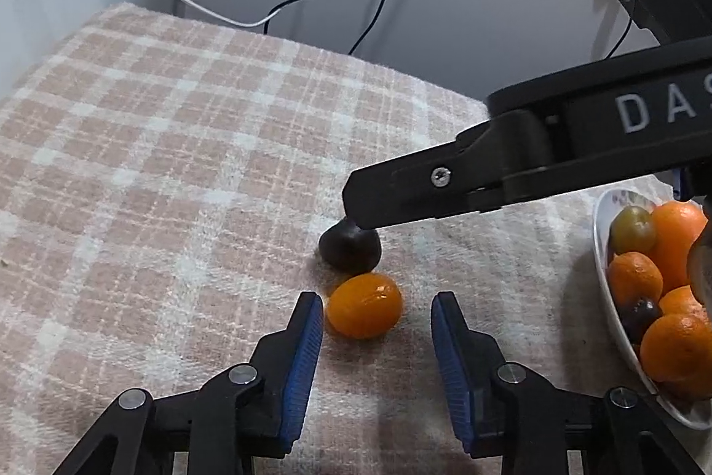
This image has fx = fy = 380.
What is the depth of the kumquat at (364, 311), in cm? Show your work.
Physical size ≈ 2.4 cm
Edge pixels: (354, 276), (372, 338)
Size in the image = √((372 − 354)² + (338 − 276)²) = 65 px
Depth = focal length × physical size ÷ size in the image = 380 × 2.4 ÷ 65 = 14.0 cm
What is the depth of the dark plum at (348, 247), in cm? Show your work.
Physical size ≈ 2.6 cm
Edge pixels: (321, 236), (379, 260)
Size in the image = √((379 − 321)² + (260 − 236)²) = 63 px
Depth = focal length × physical size ÷ size in the image = 380 × 2.6 ÷ 63 = 15.7 cm
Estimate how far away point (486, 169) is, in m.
0.078
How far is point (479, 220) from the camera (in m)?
0.206
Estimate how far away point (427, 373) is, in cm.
14.2
